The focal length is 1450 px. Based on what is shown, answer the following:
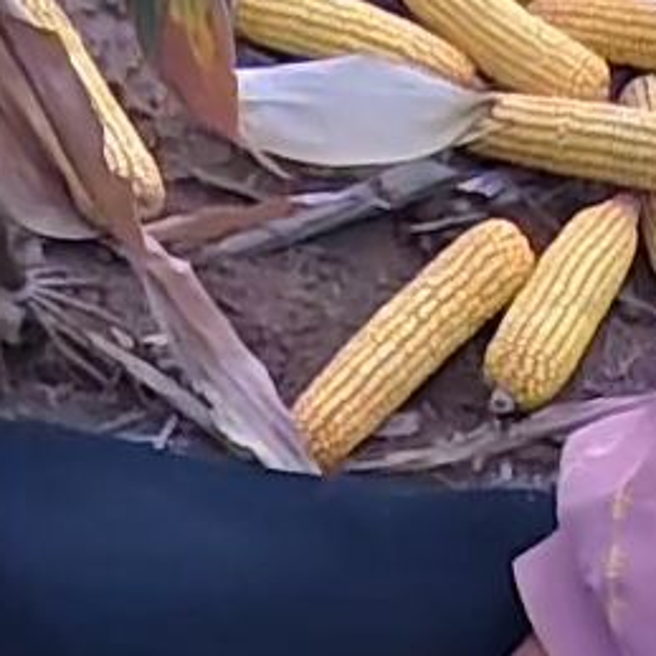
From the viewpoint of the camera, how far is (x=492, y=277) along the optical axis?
0.943 meters

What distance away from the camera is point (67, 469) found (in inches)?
16.50

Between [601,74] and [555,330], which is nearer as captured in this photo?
[555,330]

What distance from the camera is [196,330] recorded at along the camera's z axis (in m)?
0.913

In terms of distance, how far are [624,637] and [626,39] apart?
0.779 meters

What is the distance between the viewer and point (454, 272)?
3.096ft

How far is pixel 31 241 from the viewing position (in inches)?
38.68

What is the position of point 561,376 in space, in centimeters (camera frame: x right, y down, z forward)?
(14.7, 3.0, 90.9)

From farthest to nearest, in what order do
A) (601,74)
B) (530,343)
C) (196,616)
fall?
(601,74), (530,343), (196,616)

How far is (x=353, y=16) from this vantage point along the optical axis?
42.52 inches

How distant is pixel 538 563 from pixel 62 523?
0.131 m

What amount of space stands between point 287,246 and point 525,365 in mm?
196

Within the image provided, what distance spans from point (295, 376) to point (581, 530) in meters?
0.626

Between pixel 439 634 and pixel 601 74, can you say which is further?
pixel 601 74

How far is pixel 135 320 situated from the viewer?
0.970 metres

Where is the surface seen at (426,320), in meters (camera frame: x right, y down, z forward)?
(0.064, -0.005, 0.935)

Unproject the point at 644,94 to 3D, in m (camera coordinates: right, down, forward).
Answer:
(0.231, -0.170, 1.043)

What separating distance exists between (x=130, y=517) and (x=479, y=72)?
69.7cm

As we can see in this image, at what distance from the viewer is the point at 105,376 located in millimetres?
945

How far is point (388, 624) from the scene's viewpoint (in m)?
0.418

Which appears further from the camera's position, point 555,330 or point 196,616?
point 555,330

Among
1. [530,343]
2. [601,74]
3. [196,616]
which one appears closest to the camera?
[196,616]

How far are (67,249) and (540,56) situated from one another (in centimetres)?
36.5
